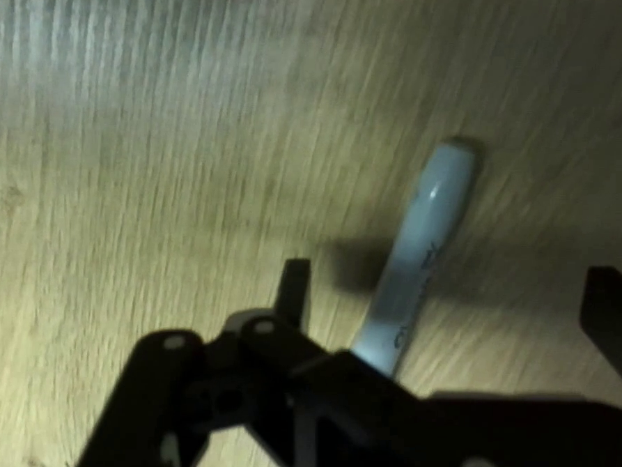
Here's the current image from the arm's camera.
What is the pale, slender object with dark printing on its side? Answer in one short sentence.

It is a marker.

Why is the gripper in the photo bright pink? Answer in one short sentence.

The gripper is black, not bright pink.

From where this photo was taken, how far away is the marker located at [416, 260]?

about 165 millimeters

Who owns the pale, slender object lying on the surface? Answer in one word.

Unknown

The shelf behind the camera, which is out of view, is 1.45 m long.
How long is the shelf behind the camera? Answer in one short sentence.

The shelf is 1.45 m long.

